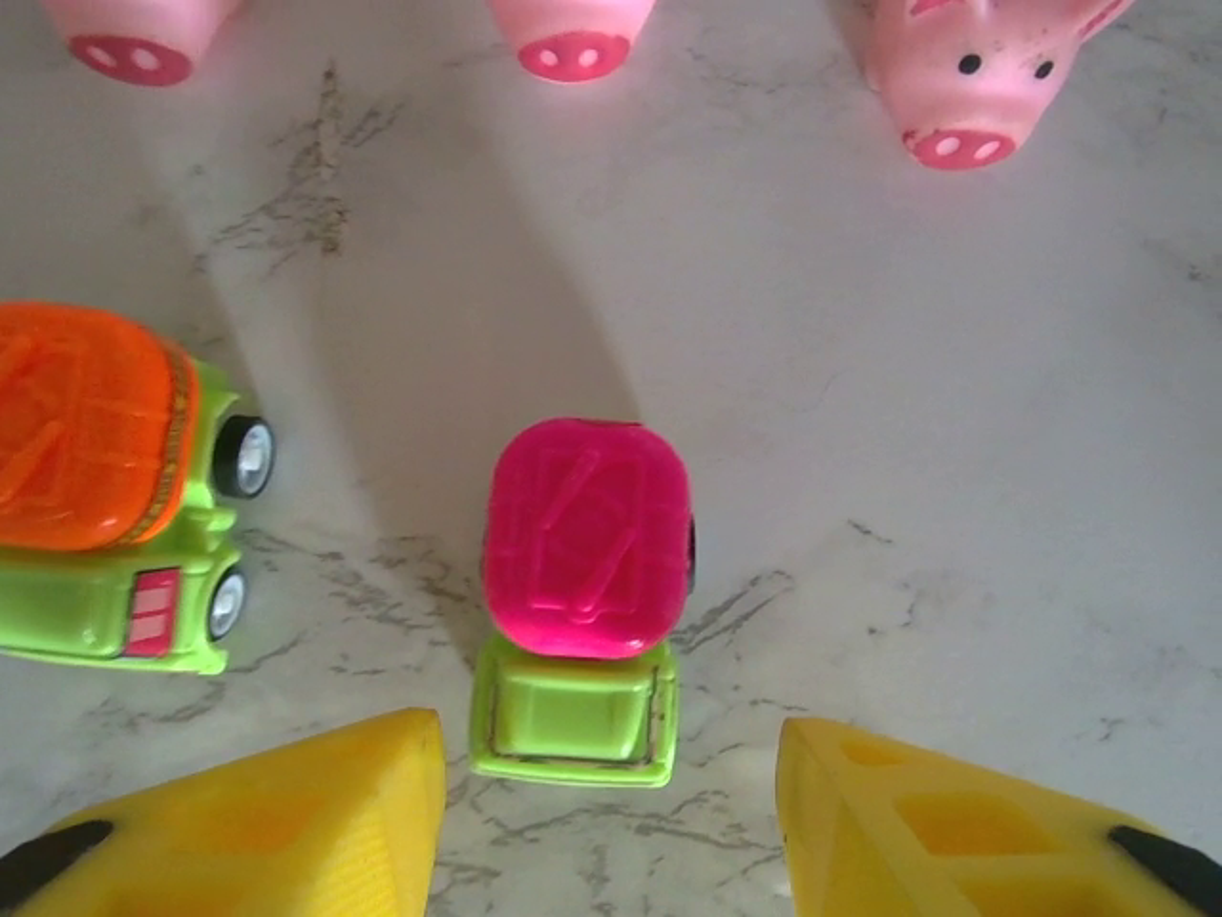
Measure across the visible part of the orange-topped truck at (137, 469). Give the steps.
Physical span ≈ 4.4 cm
Opposite edges: (137, 325), (137, 667)
Span in the image = 667 − 325 = 342 px
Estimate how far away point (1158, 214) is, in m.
0.13
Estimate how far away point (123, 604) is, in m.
0.09
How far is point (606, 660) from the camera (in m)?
0.09
